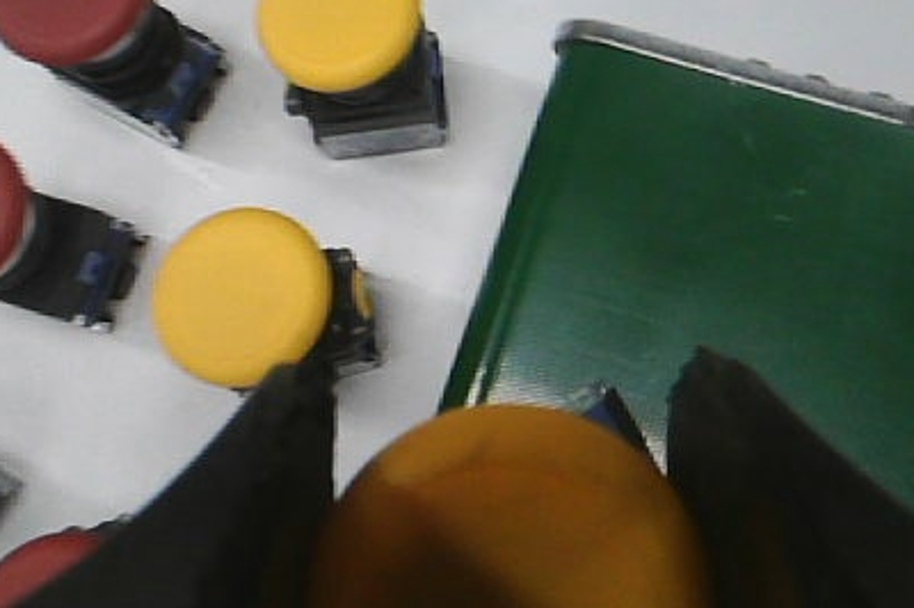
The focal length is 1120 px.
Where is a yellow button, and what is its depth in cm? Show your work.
Pixel: (243, 284)
Endpoints: (164, 340), (320, 249)
Span in pixels = √((320 - 164)² + (340 - 249)²) = 181 px
Actual span ≈ 3.7 cm
Depth = focal length × actual span / span in pixels = 1120 × 3.7 / 181 = 22.9 cm
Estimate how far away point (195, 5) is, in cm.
33.7
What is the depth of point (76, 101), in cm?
33.2
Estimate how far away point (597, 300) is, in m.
0.24
